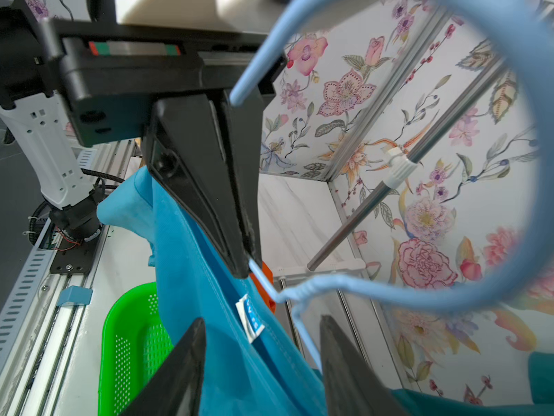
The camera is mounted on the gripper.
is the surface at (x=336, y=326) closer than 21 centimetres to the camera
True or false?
True
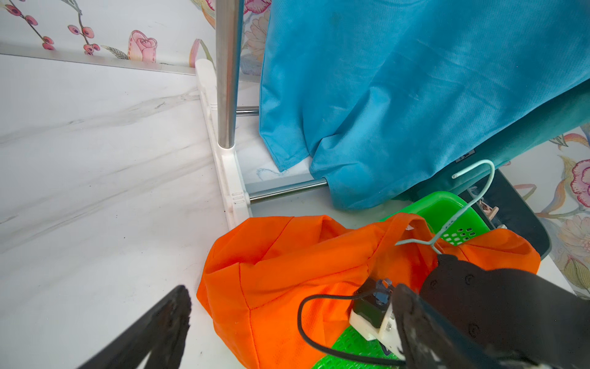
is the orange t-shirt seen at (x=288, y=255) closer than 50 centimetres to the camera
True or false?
True
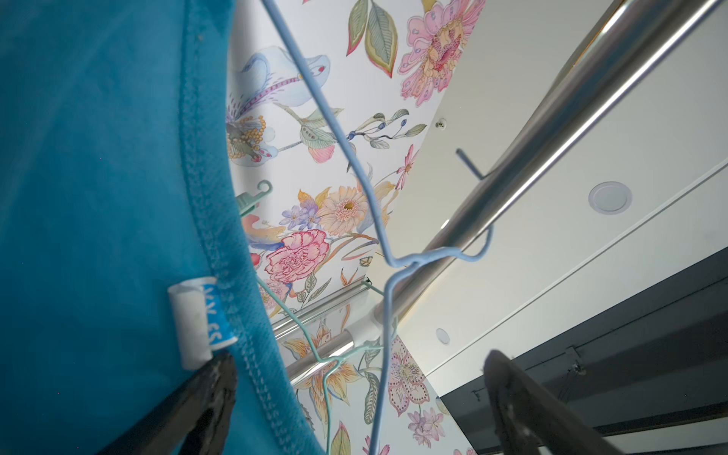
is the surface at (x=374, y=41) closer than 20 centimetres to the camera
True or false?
False
